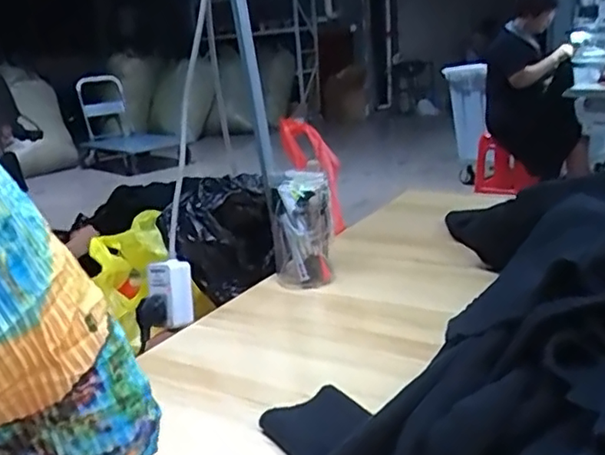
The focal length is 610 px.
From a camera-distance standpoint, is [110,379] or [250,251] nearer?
[110,379]

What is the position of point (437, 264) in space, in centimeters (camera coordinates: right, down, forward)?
(19.3, 5.2, 87.5)

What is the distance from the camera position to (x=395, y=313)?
0.75m

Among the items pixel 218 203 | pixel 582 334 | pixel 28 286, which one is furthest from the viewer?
pixel 218 203

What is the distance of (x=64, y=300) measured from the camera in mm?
232

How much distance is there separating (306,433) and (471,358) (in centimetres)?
15.6

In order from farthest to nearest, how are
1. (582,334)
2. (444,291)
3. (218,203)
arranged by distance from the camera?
(218,203) > (444,291) > (582,334)

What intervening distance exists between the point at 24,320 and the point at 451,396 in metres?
0.30

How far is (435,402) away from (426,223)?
2.317 ft

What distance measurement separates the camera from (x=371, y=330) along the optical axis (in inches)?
27.88

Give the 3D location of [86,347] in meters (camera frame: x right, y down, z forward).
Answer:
(-0.085, 0.047, 0.240)

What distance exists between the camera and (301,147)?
1.17 meters

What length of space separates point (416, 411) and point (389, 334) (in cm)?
27.9

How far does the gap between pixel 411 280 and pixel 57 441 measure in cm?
64.3

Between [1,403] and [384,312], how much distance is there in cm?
57.9

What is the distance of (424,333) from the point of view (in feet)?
2.23

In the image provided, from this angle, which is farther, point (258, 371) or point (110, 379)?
point (258, 371)

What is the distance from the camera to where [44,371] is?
0.749ft

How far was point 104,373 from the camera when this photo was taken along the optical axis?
249 millimetres

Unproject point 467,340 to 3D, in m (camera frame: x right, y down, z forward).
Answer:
(0.123, 0.084, 0.453)

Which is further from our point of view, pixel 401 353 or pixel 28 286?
pixel 401 353

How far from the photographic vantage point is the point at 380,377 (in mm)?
596

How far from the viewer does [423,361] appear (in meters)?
0.61
